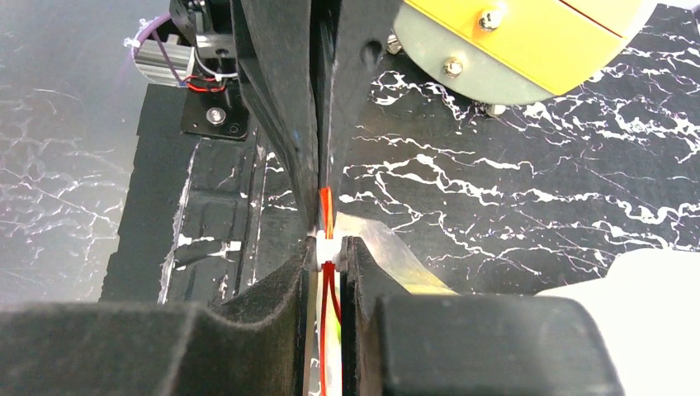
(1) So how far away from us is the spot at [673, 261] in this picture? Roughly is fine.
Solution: 0.28 m.
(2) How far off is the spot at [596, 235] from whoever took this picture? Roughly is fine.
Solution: 0.45 m.
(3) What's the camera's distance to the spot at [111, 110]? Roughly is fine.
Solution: 0.38 m.
